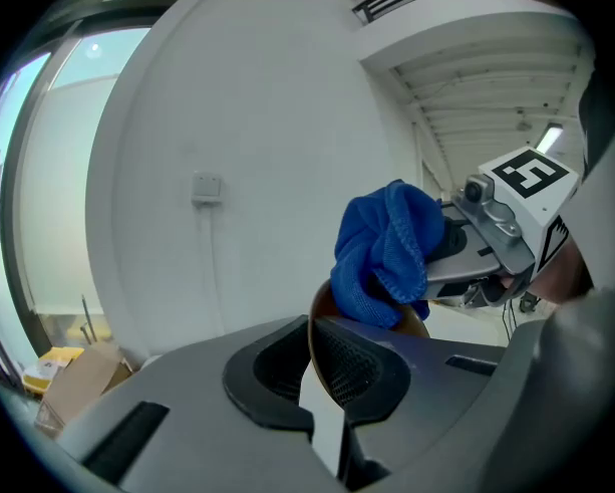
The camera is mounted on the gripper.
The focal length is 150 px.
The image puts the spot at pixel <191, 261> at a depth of 388 millimeters.
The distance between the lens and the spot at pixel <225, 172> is 405 millimeters.
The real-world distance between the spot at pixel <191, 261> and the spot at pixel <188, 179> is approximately 241 millimeters.
